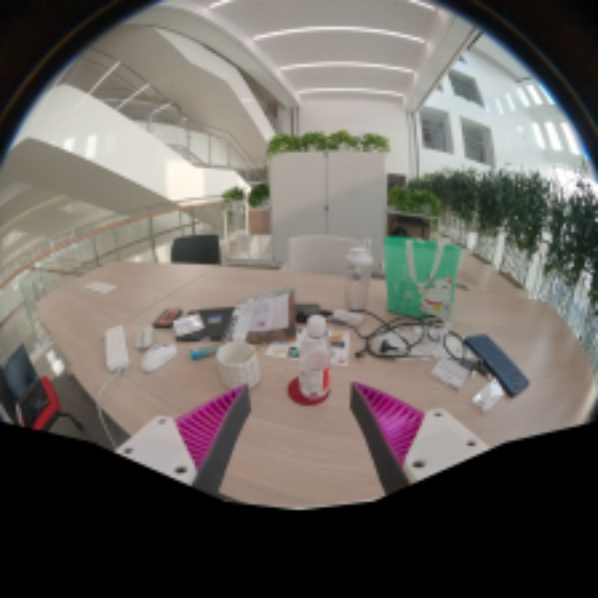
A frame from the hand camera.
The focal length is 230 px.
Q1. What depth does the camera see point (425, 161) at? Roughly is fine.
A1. roughly 4.9 meters

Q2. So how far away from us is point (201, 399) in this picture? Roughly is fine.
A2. roughly 0.4 meters

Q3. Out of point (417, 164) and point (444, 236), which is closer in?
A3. point (444, 236)

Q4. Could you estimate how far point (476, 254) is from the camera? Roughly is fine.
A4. roughly 3.0 meters

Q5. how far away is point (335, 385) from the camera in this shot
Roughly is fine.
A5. roughly 0.5 meters

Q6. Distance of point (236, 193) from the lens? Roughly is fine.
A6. roughly 3.0 meters

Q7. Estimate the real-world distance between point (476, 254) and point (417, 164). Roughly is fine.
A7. roughly 3.7 meters

